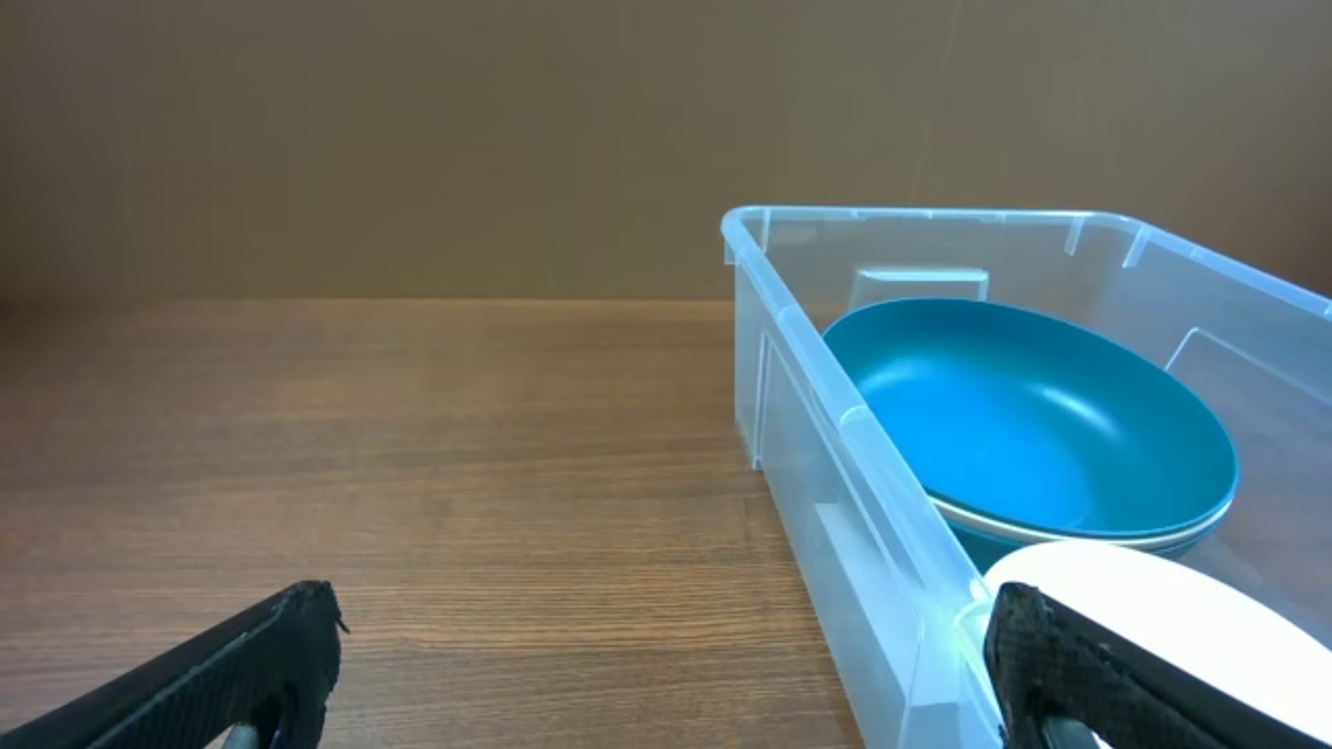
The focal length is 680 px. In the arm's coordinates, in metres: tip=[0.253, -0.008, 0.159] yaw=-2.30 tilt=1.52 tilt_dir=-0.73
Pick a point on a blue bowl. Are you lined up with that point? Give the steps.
Blue bowl: pixel (1031, 417)
Spot straight below the gripper: below the image
Offset right in the image: about 0.225 m
Offset up in the image: about 0.278 m
Image right, in the arm's axes = (cos(yaw), sin(yaw)) = (cos(-2.30), sin(-2.30)) = (-0.666, -0.746)
Image up, in the arm's axes = (-sin(yaw), cos(yaw)) = (0.746, -0.666)
Move = offset right * image right + offset up * image up = 0.225 * (-0.666, -0.746) + 0.278 * (0.746, -0.666) = (0.058, -0.353) m
Target = tip + move = (0.253, -0.008) + (0.058, -0.353) = (0.311, -0.361) m
Length of the move = sqrt(0.058^2 + (-0.353)^2) = 0.358 m
Lined up (within 0.02 m)? 0.358 >= 0.02, so no
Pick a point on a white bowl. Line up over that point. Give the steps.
White bowl: pixel (1228, 623)
Spot straight below the gripper: below the image
Offset right in the image: about 0.197 m
Offset up in the image: about 0.093 m
Image right, in the arm's axes = (cos(yaw), sin(yaw)) = (cos(-2.30), sin(-2.30)) = (-0.666, -0.746)
Image up, in the arm's axes = (-sin(yaw), cos(yaw)) = (0.746, -0.666)
Move = offset right * image right + offset up * image up = 0.197 * (-0.666, -0.746) + 0.093 * (0.746, -0.666) = (-0.062, -0.209) m
Target = tip + move = (0.253, -0.008) + (-0.062, -0.209) = (0.191, -0.217) m
Length of the move = sqrt((-0.062)^2 + (-0.209)^2) = 0.218 m
Lined up to begin with (within 0.02 m)? 0.218 >= 0.02, so no
